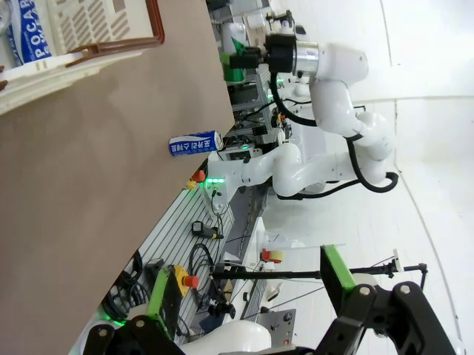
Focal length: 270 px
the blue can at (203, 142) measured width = 4.9 cm.
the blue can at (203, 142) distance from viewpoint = 65.8 cm.
